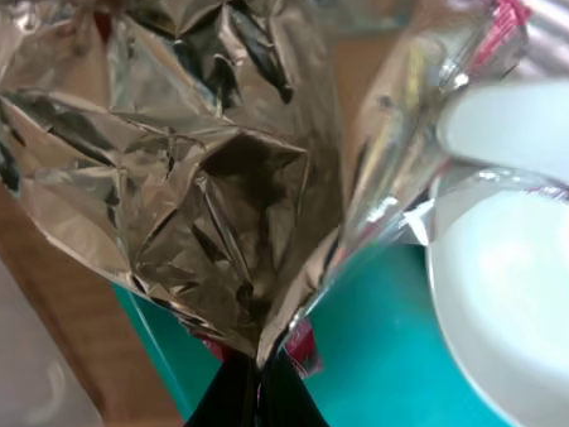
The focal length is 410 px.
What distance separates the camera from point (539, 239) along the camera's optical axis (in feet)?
0.345

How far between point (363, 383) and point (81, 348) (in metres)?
0.101

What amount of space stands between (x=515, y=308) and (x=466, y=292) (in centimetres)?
1.5

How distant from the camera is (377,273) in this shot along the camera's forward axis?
116mm

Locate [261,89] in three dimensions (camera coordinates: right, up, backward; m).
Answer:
(-0.004, 0.024, -0.079)

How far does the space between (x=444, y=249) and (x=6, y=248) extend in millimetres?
130

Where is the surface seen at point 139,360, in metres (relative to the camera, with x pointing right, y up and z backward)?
(-0.053, -0.053, -0.146)

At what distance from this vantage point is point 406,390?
140 mm

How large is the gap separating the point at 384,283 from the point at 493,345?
0.034 meters

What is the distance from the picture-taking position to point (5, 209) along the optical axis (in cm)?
11.7

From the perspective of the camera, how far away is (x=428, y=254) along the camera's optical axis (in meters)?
0.107

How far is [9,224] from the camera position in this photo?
0.392 ft

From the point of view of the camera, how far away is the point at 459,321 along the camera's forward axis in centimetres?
11.3

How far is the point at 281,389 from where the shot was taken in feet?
0.225

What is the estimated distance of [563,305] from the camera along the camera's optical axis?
0.370 ft

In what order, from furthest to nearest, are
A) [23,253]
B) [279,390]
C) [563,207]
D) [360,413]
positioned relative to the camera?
[360,413]
[23,253]
[563,207]
[279,390]

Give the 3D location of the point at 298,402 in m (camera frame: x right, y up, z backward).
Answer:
(0.002, -0.030, -0.064)

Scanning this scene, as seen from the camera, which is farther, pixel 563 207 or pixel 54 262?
pixel 54 262

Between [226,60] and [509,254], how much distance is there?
0.085m

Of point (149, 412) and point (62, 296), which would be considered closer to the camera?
point (62, 296)

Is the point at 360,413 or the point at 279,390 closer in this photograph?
the point at 279,390

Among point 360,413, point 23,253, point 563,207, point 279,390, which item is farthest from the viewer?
point 360,413

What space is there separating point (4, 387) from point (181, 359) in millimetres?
89
